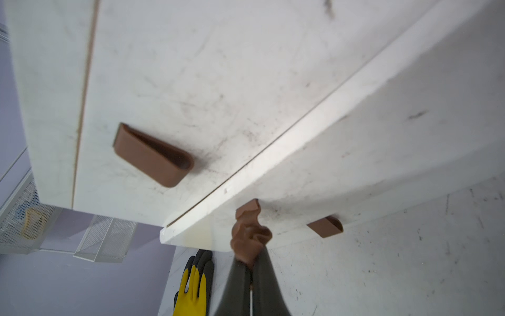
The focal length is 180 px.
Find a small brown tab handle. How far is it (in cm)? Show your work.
Pixel: (163, 161)
Edges: (144, 172), (159, 139)
Size in pixels = √((159 − 144)² + (172 − 139)²) = 36 px
Actual size ≈ 1.6 cm
Distance from the camera = focal length × actual size / size in pixels = 180 × 1.6 / 36 = 8.0 cm
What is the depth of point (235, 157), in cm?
9.0
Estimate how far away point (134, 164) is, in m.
0.081
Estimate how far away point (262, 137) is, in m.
0.078
